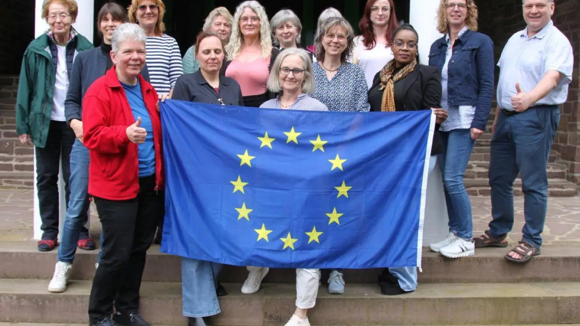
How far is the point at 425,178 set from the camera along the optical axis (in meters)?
3.86

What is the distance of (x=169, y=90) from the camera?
4.36m

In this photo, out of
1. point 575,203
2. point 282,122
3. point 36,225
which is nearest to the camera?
point 282,122

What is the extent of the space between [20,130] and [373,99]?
8.19 ft

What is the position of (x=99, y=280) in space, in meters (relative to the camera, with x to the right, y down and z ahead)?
(-1.11, 0.69, 3.48)

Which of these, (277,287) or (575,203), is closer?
(277,287)

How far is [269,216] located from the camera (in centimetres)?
377

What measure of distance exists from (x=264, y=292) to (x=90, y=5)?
269 cm

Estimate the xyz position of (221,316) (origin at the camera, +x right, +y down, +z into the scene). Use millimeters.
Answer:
(-451, 1005, 3912)

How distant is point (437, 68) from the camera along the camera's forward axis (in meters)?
4.07

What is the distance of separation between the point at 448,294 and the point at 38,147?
308 centimetres

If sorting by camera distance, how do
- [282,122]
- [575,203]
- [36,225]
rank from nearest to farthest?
[282,122]
[36,225]
[575,203]

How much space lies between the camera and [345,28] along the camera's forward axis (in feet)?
13.2

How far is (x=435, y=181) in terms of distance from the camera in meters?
4.55

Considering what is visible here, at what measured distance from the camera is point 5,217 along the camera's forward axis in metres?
5.74

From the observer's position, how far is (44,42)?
426 cm

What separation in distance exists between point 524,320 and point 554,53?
1.83 m

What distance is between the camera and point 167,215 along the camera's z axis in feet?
12.5

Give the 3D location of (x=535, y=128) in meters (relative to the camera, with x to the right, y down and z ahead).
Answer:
(1.72, -0.25, 4.19)

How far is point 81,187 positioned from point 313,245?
5.11 feet

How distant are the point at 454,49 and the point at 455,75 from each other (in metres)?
0.20

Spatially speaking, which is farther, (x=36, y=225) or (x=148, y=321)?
(x=36, y=225)
